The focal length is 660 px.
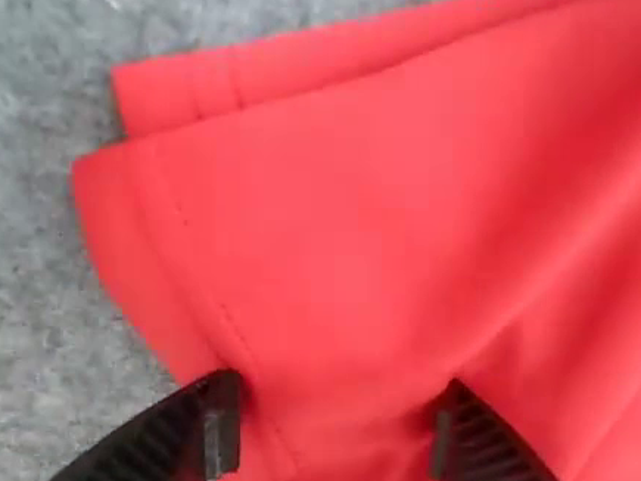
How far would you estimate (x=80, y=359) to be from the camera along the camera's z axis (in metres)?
0.118

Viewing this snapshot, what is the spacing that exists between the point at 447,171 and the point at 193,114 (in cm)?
3.9

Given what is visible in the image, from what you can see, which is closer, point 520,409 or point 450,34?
point 450,34

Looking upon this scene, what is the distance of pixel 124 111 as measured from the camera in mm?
97

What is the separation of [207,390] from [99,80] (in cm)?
5.3

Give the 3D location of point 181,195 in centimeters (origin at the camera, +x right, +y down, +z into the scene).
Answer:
(-2.2, -0.7, 10.4)

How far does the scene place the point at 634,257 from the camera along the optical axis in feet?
0.349

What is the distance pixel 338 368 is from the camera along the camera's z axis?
114 mm

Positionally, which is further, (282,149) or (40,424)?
(40,424)

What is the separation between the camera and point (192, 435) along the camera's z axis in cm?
10.3

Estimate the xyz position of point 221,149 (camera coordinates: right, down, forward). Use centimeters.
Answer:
(-1.5, -1.4, 10.1)

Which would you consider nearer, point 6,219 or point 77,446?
point 6,219

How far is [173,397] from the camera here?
0.357 ft

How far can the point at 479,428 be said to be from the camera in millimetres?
107

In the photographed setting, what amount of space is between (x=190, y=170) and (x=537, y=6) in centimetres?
5.4

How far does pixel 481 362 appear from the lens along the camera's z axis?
11.6cm

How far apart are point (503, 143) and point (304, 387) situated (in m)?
0.052

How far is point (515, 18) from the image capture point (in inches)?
3.72

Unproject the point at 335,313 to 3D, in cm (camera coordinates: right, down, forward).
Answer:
(0.3, 1.2, 11.2)

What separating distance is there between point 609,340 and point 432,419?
32mm

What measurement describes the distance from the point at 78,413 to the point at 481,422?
0.074 metres
